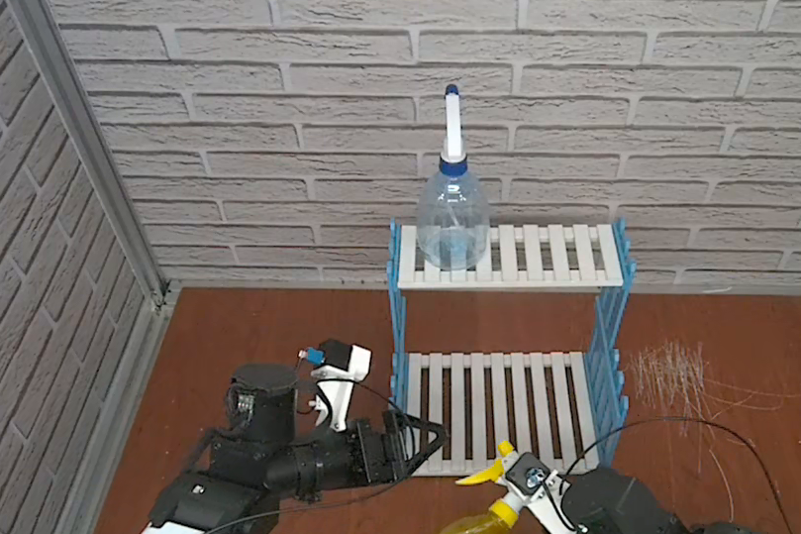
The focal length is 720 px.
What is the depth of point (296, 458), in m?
0.649
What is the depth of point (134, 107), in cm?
100.7
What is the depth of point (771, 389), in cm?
110.7
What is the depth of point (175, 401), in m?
1.078
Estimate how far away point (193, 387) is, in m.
1.099
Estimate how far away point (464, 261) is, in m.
0.878
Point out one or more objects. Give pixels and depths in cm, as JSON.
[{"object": "clear spray bottle blue cap", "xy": [452, 218], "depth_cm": 88.8}, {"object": "pile of thin dry straws", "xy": [676, 372], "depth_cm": 112.3}]
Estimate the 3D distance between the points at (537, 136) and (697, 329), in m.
0.421
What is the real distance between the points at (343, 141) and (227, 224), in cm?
26.0
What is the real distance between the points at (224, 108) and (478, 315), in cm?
49.8
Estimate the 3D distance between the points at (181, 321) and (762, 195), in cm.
95.9
